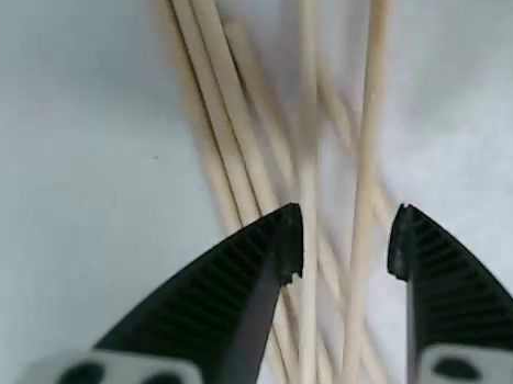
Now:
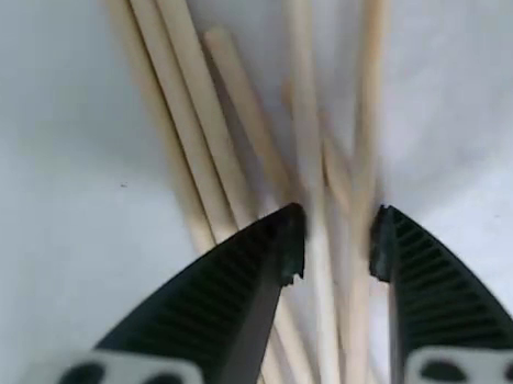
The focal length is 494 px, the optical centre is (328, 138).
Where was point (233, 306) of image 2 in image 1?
on the gripper
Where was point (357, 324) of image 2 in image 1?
[350, 276]
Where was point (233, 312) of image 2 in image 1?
on the gripper
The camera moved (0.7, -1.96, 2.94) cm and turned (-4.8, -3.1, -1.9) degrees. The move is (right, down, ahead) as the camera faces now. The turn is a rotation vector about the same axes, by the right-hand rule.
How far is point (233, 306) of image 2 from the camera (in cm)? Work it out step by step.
Match in image 1: it moves with the camera, so can't triangulate
Depth by eye ≈ 9.3 cm
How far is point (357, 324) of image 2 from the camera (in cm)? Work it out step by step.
Match in image 1: (350, 276)
Lens distortion: small
Corrected for the turn = (350, 276) rotated by (4.8, 3.1, 1.9) degrees = (372, 234)
Shift in y = 234 - 324 = -90 px
Pixels from centre = 234 - 138 = 96 px
Depth = (focal length · move down - pixels from centre · move ahead) / shift = (494 · (-1.96) - 96 · 2.94) / (-90) = (-968.24 - 282.24) / (-90) = -1250.48 / (-90) = 13.9 cm
